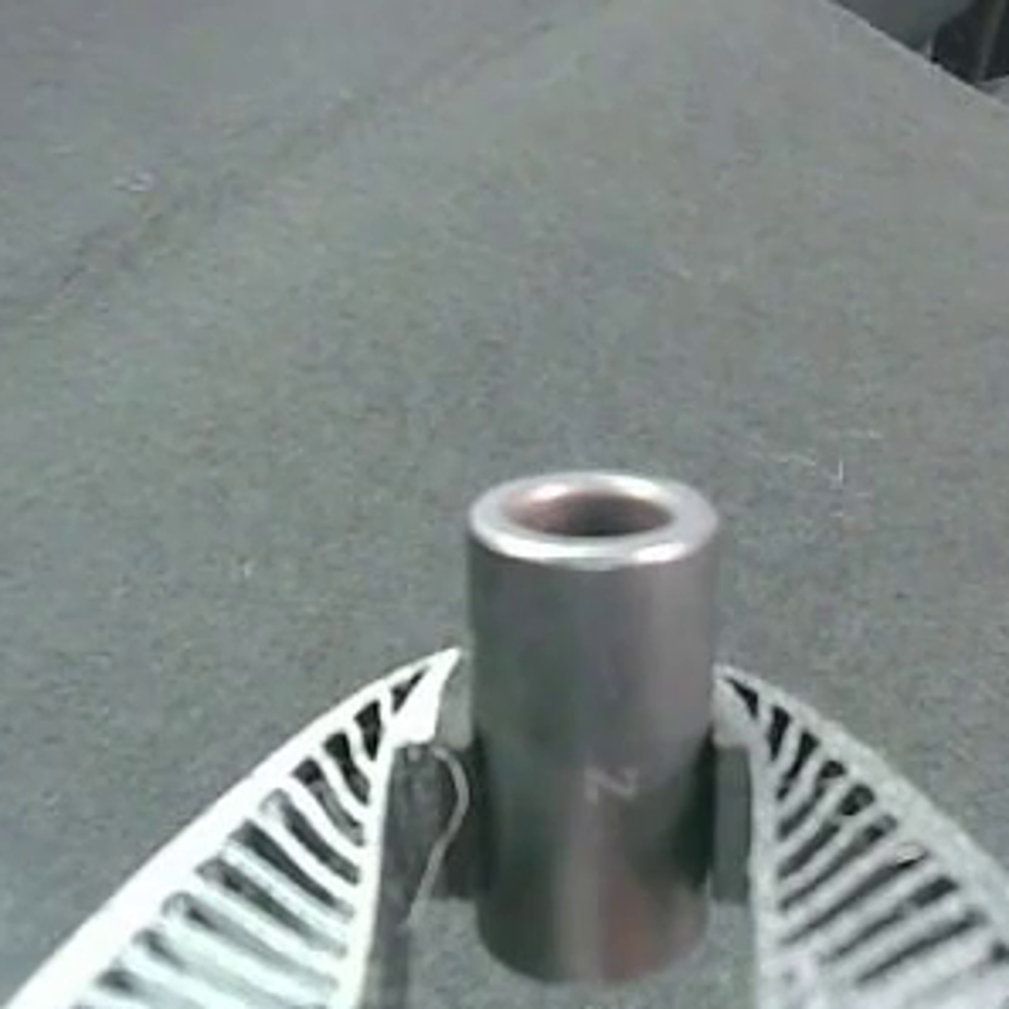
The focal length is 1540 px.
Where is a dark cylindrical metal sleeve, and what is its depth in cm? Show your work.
Position in the image: (592, 718)
Opposite edges: (592, 470), (592, 980)
Span in the image = 980 - 470 = 510 px
Actual span: about 4.0 cm
Distance from the camera = focal length * actual span / span in the image = 1540 * 4.0 / 510 = 12.1 cm
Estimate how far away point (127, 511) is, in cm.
30.8
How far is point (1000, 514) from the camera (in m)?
0.351
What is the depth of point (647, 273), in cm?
39.3
